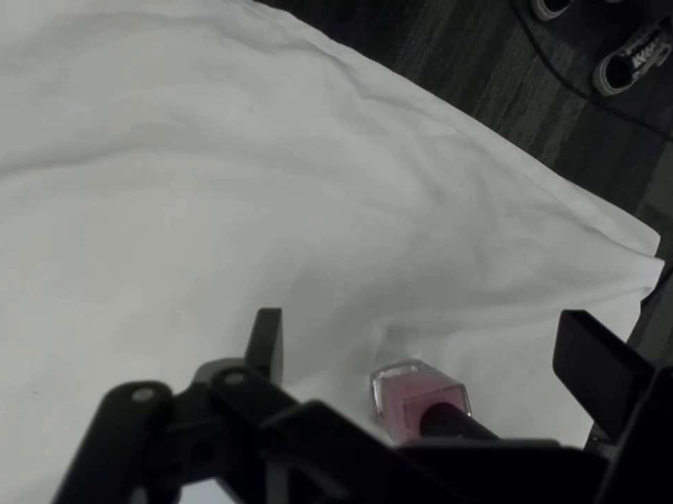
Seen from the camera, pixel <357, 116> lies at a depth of 230 mm.
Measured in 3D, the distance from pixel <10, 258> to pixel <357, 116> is 156 mm.
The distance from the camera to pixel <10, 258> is 203 mm.
